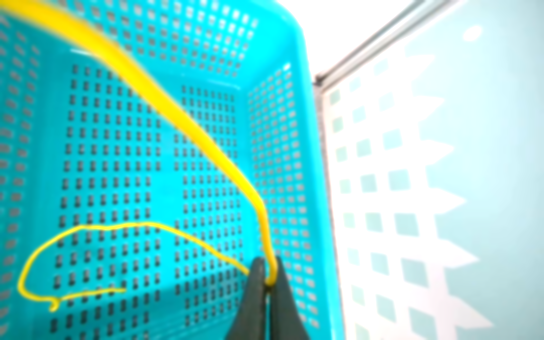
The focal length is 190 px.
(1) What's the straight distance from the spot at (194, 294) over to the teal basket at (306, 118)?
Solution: 21.3cm
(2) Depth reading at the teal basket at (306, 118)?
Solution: 19.4cm
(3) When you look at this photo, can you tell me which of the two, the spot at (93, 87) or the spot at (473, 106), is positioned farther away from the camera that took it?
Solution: the spot at (473, 106)
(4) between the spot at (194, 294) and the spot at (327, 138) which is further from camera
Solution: the spot at (327, 138)
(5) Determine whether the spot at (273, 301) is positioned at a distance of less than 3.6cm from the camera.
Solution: nope
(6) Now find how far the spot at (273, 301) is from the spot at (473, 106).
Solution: 30.9cm
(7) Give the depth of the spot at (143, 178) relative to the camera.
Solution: 20.2cm
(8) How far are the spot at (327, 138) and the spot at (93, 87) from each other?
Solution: 39.3cm
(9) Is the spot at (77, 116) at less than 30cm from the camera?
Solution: yep
